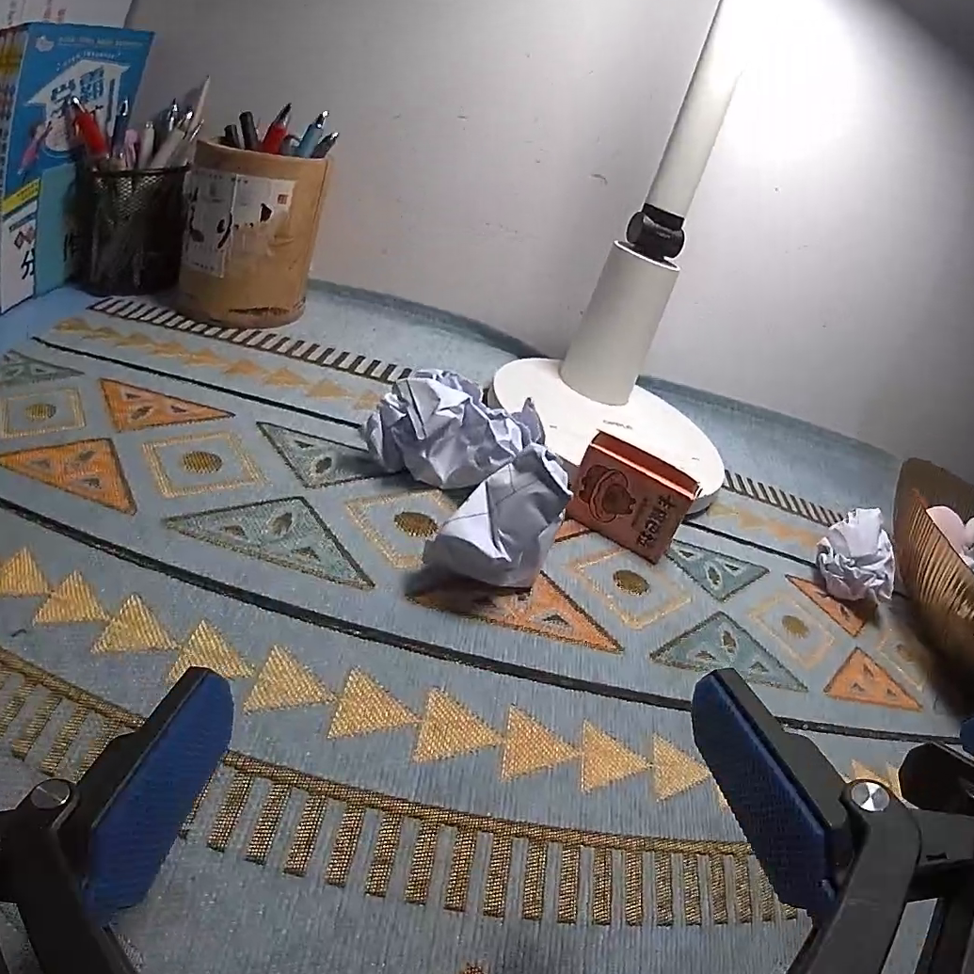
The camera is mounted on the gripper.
Input: What's nearer the camera in this picture, the wooden pen holder at pixel <253, 205> or the small orange carton?
Output: small orange carton
Input: Would you mind estimating how wide the small orange carton is? I need it in cm.
Output: 5.4
Input: Estimate how far from the lens the white desk lamp is. I need it in cm.
Output: 36.2
